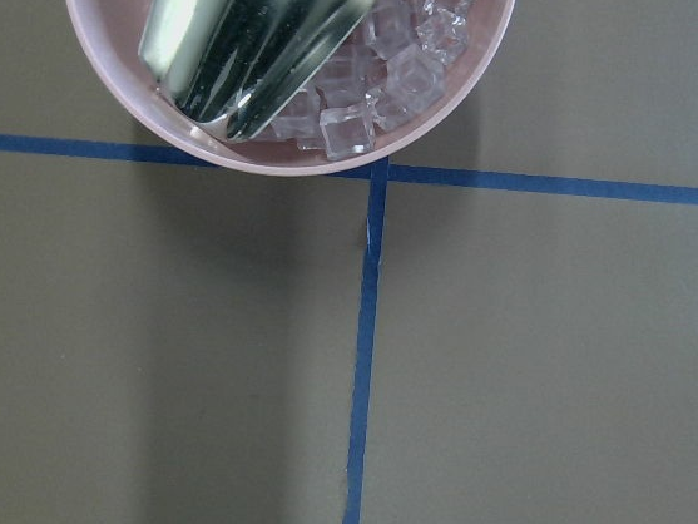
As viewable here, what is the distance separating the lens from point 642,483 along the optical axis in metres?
0.343

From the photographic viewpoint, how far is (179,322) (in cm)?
35.2

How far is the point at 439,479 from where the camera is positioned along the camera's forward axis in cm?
34.7

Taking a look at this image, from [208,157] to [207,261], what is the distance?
10.9cm

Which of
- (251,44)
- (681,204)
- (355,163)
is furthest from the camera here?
(681,204)

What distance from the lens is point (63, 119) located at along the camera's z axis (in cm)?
35.3

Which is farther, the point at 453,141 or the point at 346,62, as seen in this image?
the point at 453,141

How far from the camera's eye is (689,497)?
0.342 m

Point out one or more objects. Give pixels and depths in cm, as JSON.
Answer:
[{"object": "metal scoop", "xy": [261, 29], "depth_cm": 27.5}]

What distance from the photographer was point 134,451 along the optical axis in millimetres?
354

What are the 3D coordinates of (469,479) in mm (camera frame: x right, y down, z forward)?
(72, 130, 347)

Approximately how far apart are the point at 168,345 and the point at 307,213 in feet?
0.377

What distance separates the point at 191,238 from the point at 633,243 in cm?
26.5

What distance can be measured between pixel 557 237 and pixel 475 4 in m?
0.141

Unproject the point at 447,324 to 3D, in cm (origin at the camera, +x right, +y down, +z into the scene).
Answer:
(5.9, 3.7, 34.6)

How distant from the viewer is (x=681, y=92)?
13.37 inches

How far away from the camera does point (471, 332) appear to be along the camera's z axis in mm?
346

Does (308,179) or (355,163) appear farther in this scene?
(308,179)
